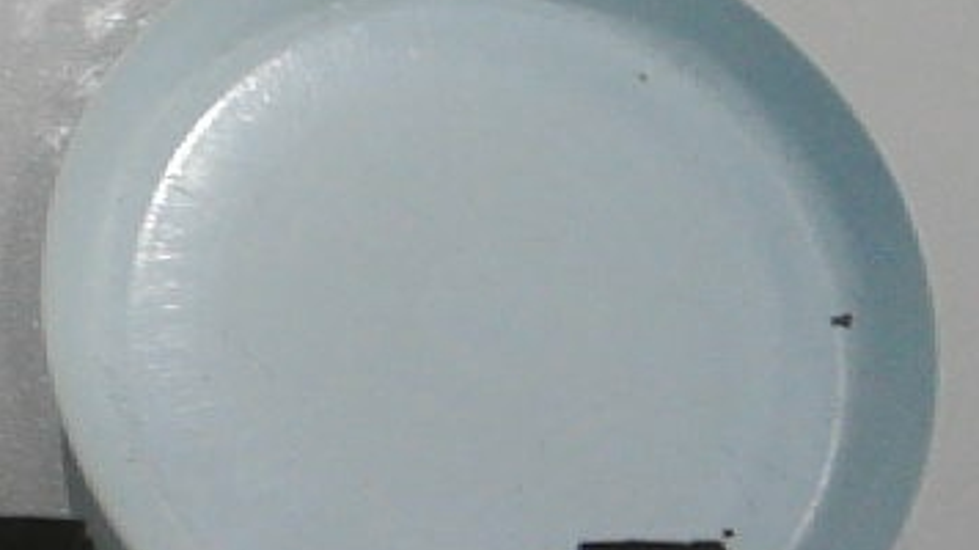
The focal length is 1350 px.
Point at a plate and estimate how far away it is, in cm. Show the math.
Position in the image: (477, 251)
Opposite edges: (87, 474), (880, 161)
Span in the image = √((880 - 87)² + (474 - 161)²) = 853 px
Real span ≈ 18.7 cm
Distance from the camera = focal length × real span / span in the image = 1350 × 18.7 / 853 = 29.6 cm
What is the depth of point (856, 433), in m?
0.295
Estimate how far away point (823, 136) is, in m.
0.312
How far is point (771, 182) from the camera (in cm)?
31.7
